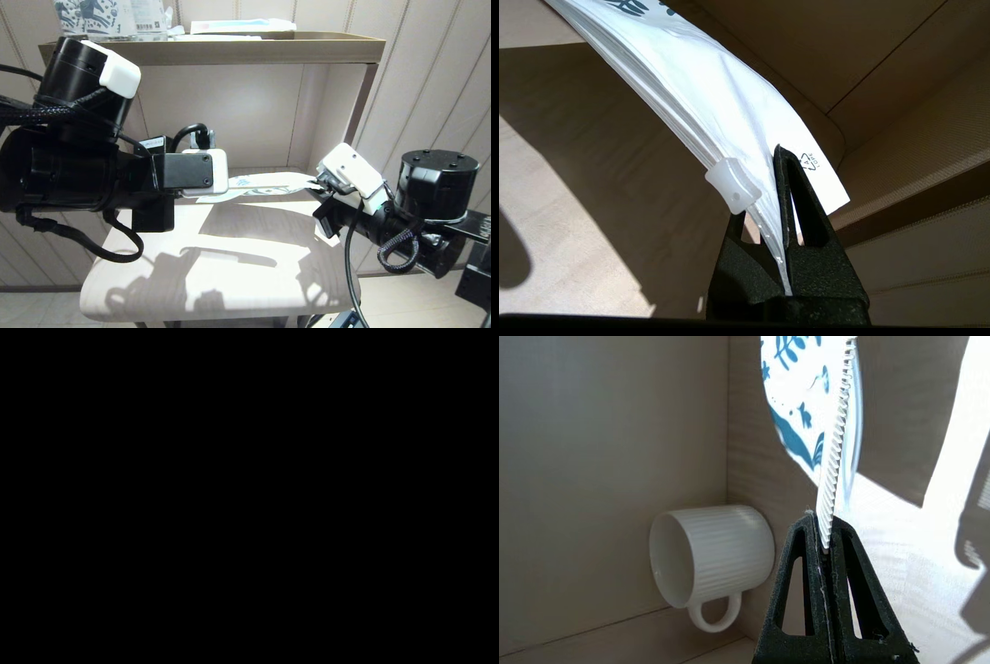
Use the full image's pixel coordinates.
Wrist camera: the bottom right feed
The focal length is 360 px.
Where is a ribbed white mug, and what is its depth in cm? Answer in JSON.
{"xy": [711, 555], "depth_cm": 31.4}
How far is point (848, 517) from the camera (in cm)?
30.0
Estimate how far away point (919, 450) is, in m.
0.25
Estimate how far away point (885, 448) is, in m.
0.27
